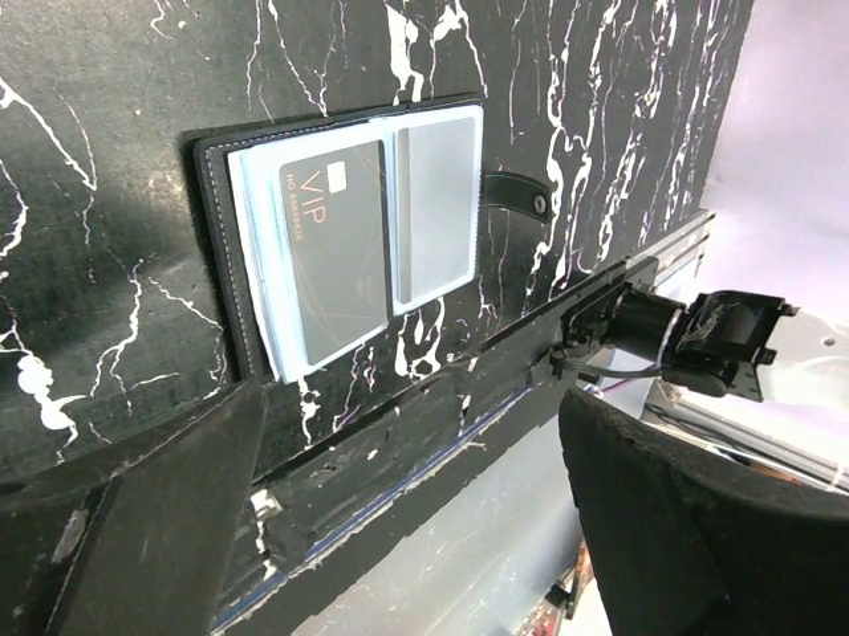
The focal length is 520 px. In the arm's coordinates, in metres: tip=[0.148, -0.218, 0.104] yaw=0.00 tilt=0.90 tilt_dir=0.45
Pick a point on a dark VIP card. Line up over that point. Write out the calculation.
Dark VIP card: pixel (334, 192)
Spot straight below the gripper: (250, 300)
Error right in the picture ≈ 0.041 m
Error up in the picture ≈ 0.034 m
Picture right, in the arm's axes = (cos(yaw), sin(yaw)) = (cos(0.00), sin(0.00)) = (1.000, 0.000)
Picture up, in the arm's axes = (-sin(yaw), cos(yaw)) = (0.000, 1.000)
Move = error right × picture right + error up × picture up = 0.041 × (1.000, 0.000) + 0.034 × (0.000, 1.000) = (0.041, 0.034) m
Goal = tip + move = (0.148, -0.218) + (0.041, 0.034) = (0.189, -0.184) m
Length of the move = √(0.041² + 0.034²) = 0.053 m
Lined up before moving (within 0.02 m)? 0.053 ≥ 0.02, so no
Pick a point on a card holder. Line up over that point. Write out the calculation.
Card holder: pixel (342, 217)
Spot straight below the gripper: (250, 300)
Error right in the picture ≈ 0.044 m
Error up in the picture ≈ 0.023 m
Picture right, in the arm's axes = (cos(yaw), sin(yaw)) = (cos(0.00), sin(0.00)) = (1.000, 0.000)
Picture up, in the arm's axes = (-sin(yaw), cos(yaw)) = (0.000, 1.000)
Move = error right × picture right + error up × picture up = 0.044 × (1.000, 0.000) + 0.023 × (0.000, 1.000) = (0.044, 0.023) m
Goal = tip + move = (0.148, -0.218) + (0.044, 0.023) = (0.192, -0.195) m
Length of the move = √(0.044² + 0.023²) = 0.050 m
Lined up before moving (within 0.02 m)? 0.050 ≥ 0.02, so no
